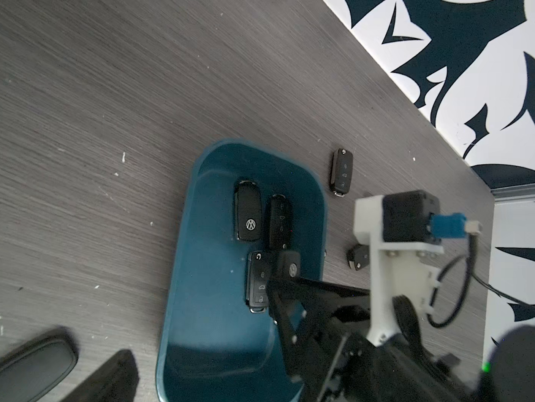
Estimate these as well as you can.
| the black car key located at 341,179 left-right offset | right: 13.8 centimetres |
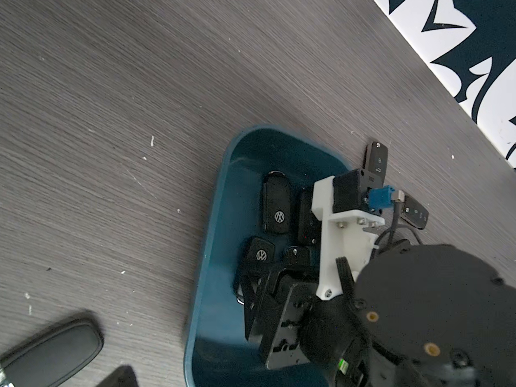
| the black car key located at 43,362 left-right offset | left: 16.7 centimetres |
